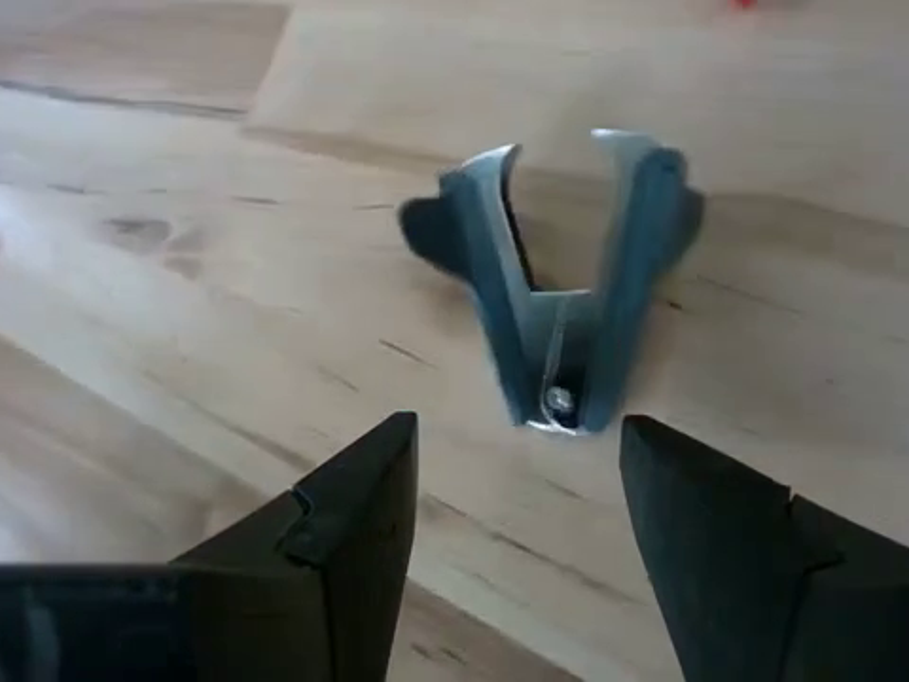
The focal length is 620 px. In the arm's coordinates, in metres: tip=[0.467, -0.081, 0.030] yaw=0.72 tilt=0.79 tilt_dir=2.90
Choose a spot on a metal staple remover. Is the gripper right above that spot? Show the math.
Metal staple remover: pixel (563, 332)
Where the gripper would land: (570, 461)
Gap right in the image ~ 0.004 m
Gap up in the image ~ 0.023 m
Image right, in the arm's axes = (cos(yaw), sin(yaw)) = (cos(0.72), sin(0.72)) = (0.752, 0.659)
Image up, in the arm's axes = (-sin(yaw), cos(yaw)) = (-0.659, 0.752)
Move = gap right * image right + gap up * image up = 0.004 * (0.752, 0.659) + 0.023 * (-0.659, 0.752) = (-0.012, 0.020) m
Goal = tip + move = (0.467, -0.081) + (-0.012, 0.020) = (0.455, -0.061) m
Distance to move = sqrt((-0.012)**2 + 0.020**2) = 0.023 m
Lined up (within 0.02 m)? 0.023 >= 0.02, so no
